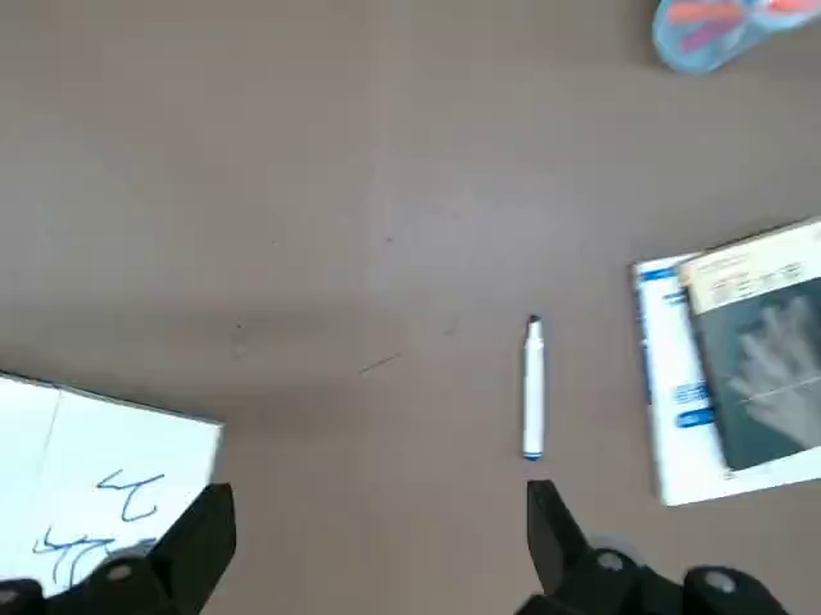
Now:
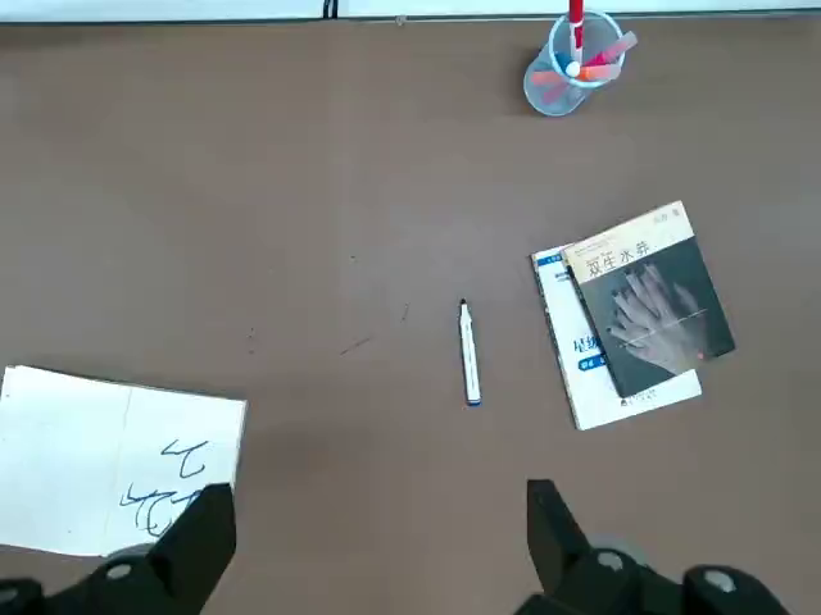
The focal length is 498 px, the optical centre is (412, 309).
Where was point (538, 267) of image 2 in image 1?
[640, 282]
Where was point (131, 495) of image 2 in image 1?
[49, 540]
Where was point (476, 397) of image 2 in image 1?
[537, 450]
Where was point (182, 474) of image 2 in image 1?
[125, 516]
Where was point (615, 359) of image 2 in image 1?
[727, 417]
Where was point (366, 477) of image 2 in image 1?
[375, 540]
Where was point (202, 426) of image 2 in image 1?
[157, 453]
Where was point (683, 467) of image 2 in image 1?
[793, 565]
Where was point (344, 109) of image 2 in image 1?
[399, 28]
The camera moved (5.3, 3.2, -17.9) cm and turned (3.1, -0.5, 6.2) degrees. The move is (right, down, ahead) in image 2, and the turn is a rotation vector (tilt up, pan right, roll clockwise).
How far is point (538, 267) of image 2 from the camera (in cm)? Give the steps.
In image 1: (640, 282)
Lens distortion: small
With the camera's turn undone = (640, 282) rotated by (-3.1, 0.5, -6.2) degrees = (642, 284)
Disparity in x = 642 - 538 = 104 px
Pixels from centre = 642 - 412 = 230 px
Depth = (focal length * move right - pixels from centre * move ahead) / disparity = (498 * 5.3 - 230 * (-17.9)) / 104 = (2639.4 - (-4117)) / 104 = 6756.4 / 104 = 65.0 cm
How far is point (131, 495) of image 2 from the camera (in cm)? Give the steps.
In image 1: (49, 540)
Lens distortion: small
With the camera's turn undone = (49, 540) rotated by (-3.1, 0.5, -6.2) degrees = (74, 611)
Disparity in y = 611 - 495 = 116 px
Pixels from centre = 611 - 309 = 302 px
Depth = (focal length * move down - pixels from centre * move ahead) / disparity = (498 * 3.2 - 302 * (-17.9)) / 116 = (1593.6 - (-5405.8)) / 116 = 6999.4 / 116 = 60.3 cm
